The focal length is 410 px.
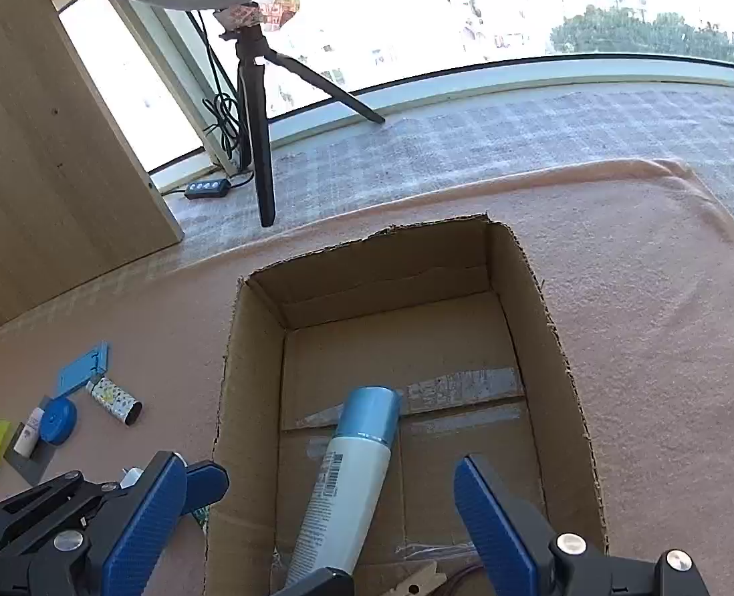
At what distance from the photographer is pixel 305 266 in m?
0.258

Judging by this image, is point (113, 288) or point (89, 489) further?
point (113, 288)

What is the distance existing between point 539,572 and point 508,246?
0.189m

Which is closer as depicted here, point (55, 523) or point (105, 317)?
point (55, 523)

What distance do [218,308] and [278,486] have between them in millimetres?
173

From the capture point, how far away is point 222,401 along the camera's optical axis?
0.669 feet

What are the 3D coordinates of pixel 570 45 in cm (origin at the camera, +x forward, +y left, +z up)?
(43.2, -28.2, 34.7)

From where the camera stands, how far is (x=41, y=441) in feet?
1.005

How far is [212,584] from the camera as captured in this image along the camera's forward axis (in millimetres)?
146

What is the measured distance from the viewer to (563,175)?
0.328 meters

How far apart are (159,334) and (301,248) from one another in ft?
0.505

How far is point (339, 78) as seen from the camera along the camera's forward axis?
47.4cm

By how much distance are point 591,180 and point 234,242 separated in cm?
34.6

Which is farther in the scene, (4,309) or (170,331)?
(4,309)

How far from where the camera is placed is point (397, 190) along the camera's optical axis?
1.230 feet

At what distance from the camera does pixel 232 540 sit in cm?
17.3

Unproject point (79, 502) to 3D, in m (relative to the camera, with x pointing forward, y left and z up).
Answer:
(0.112, 0.107, -0.075)

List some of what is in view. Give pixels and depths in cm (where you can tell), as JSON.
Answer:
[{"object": "blue disc", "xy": [58, 421], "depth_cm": 29.9}, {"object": "pink cloth", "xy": [684, 351]}, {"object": "patterned lighter", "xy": [113, 399], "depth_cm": 29.9}, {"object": "white bottle", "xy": [343, 498], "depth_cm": 18.6}, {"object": "box", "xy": [557, 351], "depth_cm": 17.6}]
